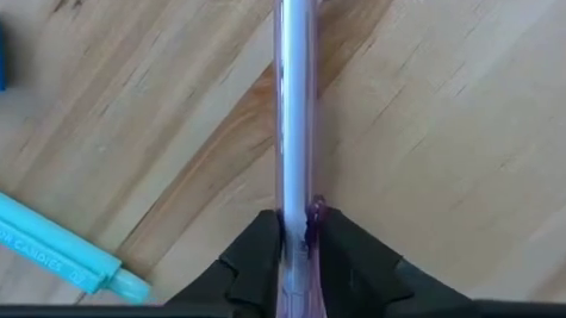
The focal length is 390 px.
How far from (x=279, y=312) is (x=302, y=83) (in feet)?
0.202

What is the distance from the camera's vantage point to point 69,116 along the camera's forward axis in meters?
0.096

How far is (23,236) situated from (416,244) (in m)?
0.104

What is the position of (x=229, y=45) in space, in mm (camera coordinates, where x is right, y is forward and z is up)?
(-13, 92, 27)

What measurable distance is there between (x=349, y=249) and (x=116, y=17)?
7.5cm

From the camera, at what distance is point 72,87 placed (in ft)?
0.308

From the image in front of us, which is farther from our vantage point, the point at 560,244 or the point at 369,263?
the point at 560,244

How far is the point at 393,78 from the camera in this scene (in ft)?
0.310

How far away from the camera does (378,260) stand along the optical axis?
0.075 m

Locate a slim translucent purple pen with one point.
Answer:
(293, 87)

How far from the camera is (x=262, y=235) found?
0.286 ft

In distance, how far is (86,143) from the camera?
9.7 centimetres

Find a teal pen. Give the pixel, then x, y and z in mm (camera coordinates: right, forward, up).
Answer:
(2, 229), at (-72, 96, -18)

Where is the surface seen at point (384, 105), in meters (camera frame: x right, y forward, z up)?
(0.025, 0.096, 0.013)

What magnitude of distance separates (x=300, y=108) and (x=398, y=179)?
0.032 m

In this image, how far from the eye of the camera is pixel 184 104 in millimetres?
95

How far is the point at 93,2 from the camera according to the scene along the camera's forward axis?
0.089 metres
